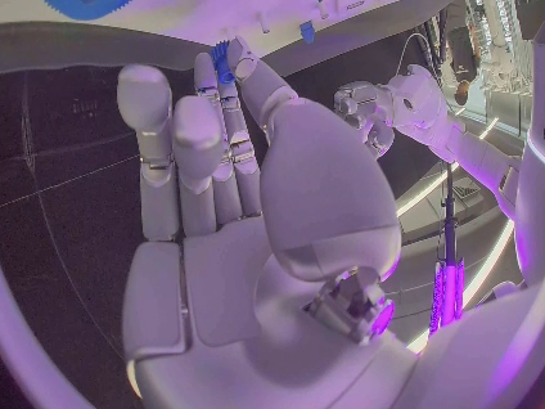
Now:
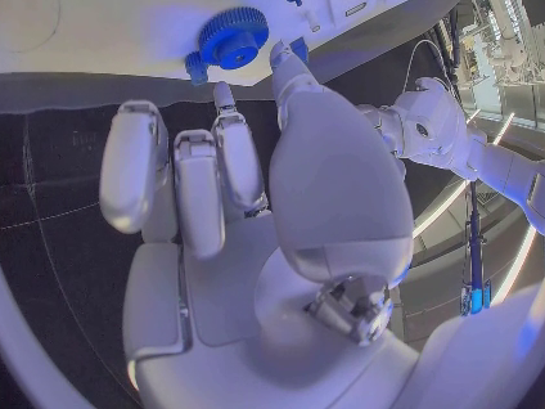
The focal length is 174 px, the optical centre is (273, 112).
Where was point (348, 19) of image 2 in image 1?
[349, 11]
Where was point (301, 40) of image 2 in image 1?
[309, 23]
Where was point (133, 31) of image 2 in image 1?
[192, 1]
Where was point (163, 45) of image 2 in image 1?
[210, 16]
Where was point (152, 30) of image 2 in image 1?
[207, 2]
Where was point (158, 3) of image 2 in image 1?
out of view
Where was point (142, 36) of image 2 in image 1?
[197, 6]
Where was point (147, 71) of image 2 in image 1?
[186, 35]
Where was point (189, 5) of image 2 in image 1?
out of view
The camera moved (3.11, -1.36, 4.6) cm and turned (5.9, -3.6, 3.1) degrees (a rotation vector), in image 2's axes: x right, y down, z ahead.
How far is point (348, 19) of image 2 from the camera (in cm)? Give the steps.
Same point in image 1: (349, 11)
Lens distortion: too large to triangulate
Depth by eye ~ 18.4 cm
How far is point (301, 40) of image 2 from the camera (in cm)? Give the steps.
Same point in image 1: (309, 23)
Lens distortion: too large to triangulate
Depth by eye ~ 20.6 cm
